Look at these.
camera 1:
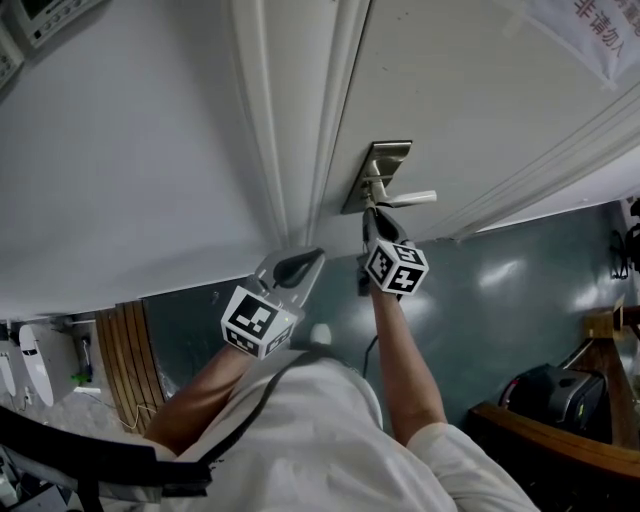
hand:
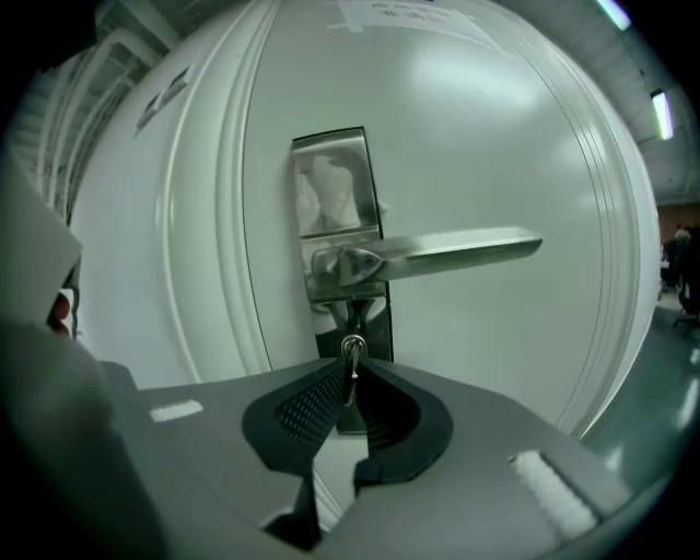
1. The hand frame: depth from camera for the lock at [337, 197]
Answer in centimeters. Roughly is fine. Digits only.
12
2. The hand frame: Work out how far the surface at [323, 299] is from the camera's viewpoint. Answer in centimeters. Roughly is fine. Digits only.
13
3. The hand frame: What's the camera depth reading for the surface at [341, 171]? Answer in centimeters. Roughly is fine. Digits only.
12
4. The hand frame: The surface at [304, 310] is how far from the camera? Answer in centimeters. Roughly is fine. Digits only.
14
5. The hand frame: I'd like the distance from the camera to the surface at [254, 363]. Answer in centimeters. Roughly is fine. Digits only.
15
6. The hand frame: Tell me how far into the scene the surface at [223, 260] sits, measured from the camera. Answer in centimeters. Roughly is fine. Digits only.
13
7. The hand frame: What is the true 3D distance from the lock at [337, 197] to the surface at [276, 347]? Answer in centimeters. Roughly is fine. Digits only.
15
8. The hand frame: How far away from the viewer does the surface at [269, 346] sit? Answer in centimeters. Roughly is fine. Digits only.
15
